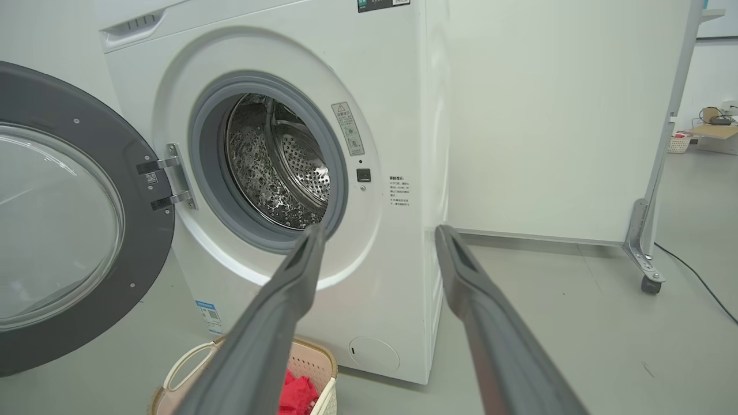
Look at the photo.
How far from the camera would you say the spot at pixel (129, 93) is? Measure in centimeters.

48.9

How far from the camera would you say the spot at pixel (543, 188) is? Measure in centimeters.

89.9

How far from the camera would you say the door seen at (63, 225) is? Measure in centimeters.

40.3

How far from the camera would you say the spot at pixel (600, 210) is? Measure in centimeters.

86.8

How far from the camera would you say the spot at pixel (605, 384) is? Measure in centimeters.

54.8

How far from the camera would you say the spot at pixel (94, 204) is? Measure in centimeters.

42.9

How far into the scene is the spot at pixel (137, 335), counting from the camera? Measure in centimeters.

77.2

